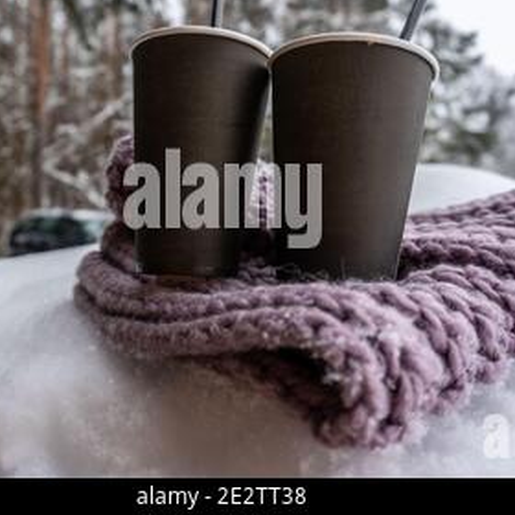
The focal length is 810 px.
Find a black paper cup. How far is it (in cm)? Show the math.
Pixel: (203, 127)
Endpoints: (188, 274), (203, 26)
Span in the image = sqrt((203 - 188)^2 + (274 - 26)^2) = 248 px
True span: about 14.3 cm
Depth = focal length * true span / span in the image = 810 * 14.3 / 248 = 46.7 cm
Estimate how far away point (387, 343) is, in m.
0.365
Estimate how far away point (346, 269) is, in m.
0.454
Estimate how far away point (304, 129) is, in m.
0.452
